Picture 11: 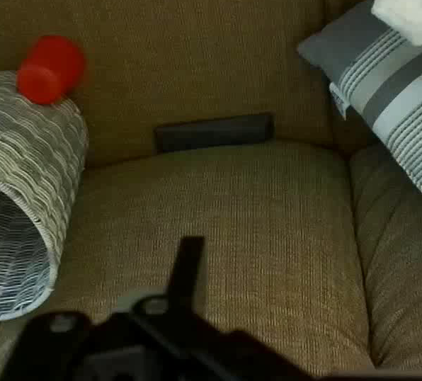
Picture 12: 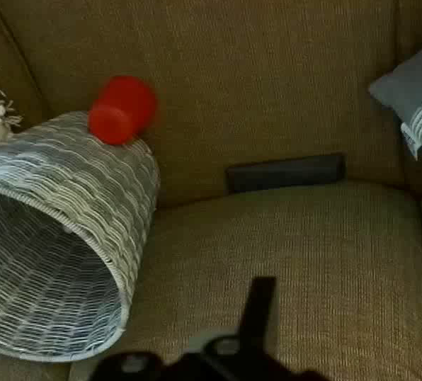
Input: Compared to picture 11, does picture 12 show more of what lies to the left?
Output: yes
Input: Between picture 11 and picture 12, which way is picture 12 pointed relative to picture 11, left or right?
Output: left
